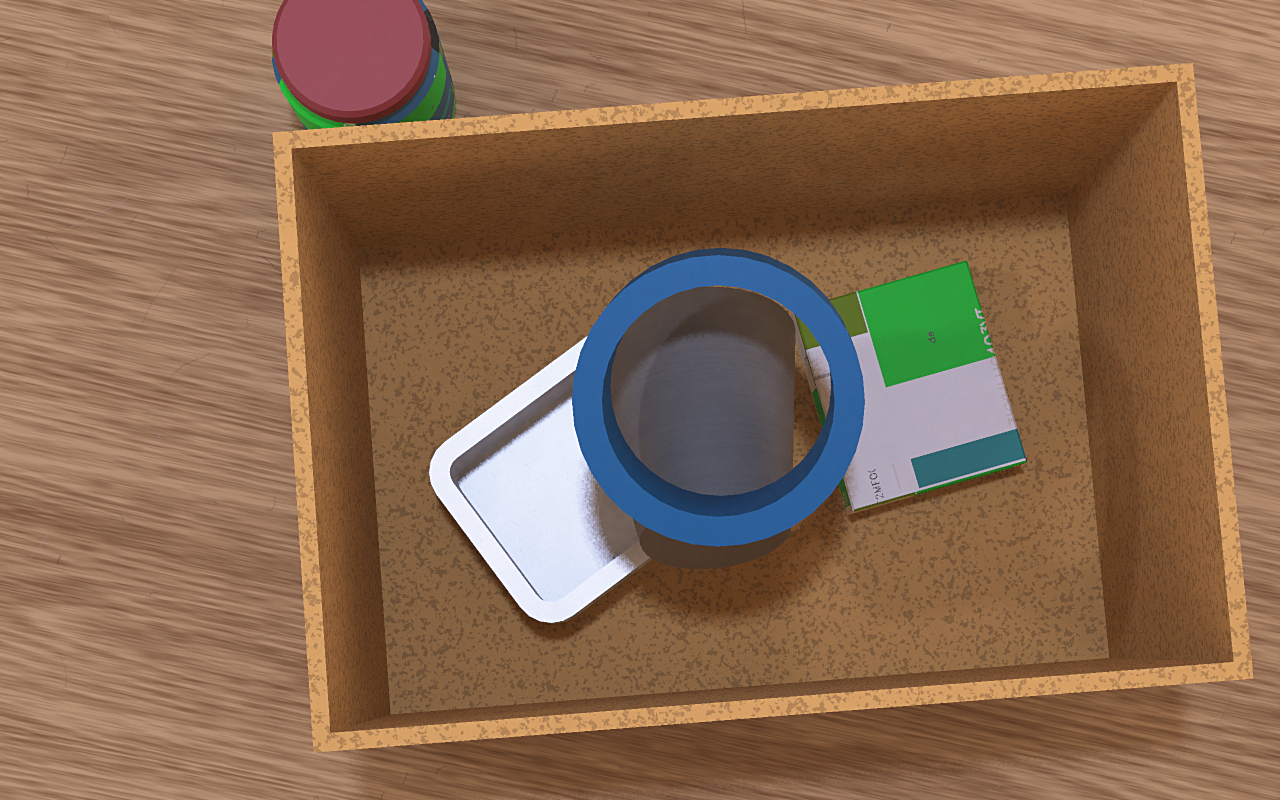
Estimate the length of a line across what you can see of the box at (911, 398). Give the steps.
Real size: about 8.4 cm
Opposite edges: (879, 285), (937, 488)
Size in the image = sqrt((937 - 879)^2 + (488 - 285)^2) = 211 px
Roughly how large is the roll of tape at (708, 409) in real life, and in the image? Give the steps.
Real size: about 9.7 cm
Opposite edges: (615, 503), (823, 294)
Size in the image = sqrt((823 - 615)^2 + (503 - 294)^2) = 295 px
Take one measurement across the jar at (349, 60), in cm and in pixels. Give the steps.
Real size: about 6.4 cm
Opposite edges: (273, 66), (443, 54)
Size in the image = sqrt((443 - 273)^2 + (66 - 54)^2) = 170 px
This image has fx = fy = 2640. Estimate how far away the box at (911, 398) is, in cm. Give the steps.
Depth = focal length * real size / size in the image = 2640 * 8.4 / 211 = 105.1 cm
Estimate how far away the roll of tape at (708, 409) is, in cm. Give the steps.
Depth = focal length * real size / size in the image = 2640 * 9.7 / 295 = 86.8 cm
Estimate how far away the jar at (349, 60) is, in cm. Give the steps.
Depth = focal length * real size / size in the image = 2640 * 6.4 / 170 = 99.4 cm
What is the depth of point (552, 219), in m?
1.036
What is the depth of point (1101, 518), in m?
1.050
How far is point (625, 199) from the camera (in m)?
1.003
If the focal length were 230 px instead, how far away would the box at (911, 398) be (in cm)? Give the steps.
Depth = focal length * real size / size in the image = 230 * 8.4 / 211 = 9.2 cm
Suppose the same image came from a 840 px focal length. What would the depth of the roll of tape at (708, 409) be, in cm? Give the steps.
Depth = focal length * real size / size in the image = 840 * 9.7 / 295 = 27.6 cm
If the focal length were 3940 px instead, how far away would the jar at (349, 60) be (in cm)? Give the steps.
Depth = focal length * real size / size in the image = 3940 * 6.4 / 170 = 148.3 cm
